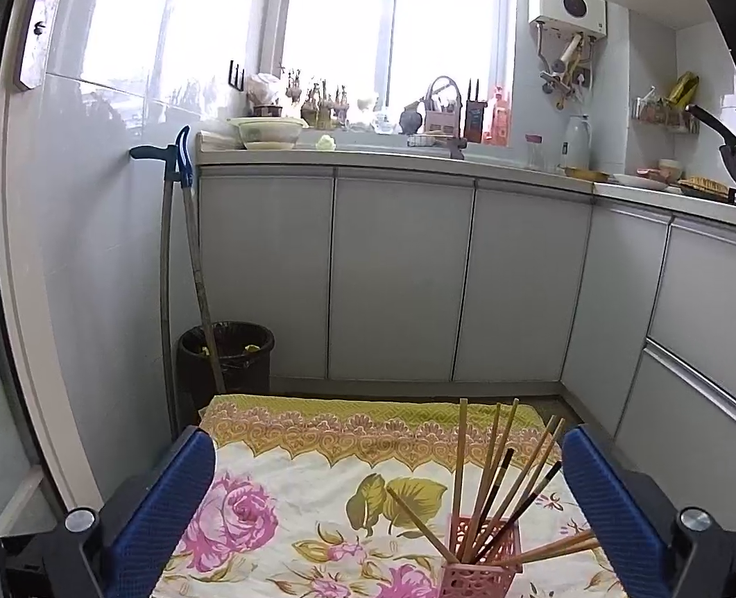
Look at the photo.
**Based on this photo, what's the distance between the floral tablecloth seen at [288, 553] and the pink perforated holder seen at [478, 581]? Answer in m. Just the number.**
0.23

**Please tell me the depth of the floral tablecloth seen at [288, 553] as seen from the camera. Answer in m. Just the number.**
0.44

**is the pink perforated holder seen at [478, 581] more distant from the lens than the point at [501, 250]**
No

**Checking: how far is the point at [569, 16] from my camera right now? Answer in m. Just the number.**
1.36

